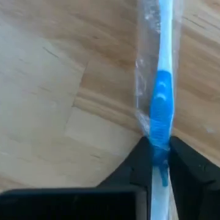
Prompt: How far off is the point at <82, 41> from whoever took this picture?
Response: 7.9 centimeters

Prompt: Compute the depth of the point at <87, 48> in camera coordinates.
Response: 8.0 centimeters

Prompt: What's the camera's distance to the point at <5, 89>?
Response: 8.6 centimeters

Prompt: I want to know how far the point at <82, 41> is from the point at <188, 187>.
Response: 6.7 centimeters

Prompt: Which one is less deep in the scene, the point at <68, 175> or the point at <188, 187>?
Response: the point at <188, 187>

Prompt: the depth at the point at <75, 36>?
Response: 7.9 centimeters

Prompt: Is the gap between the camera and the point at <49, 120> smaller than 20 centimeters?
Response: yes

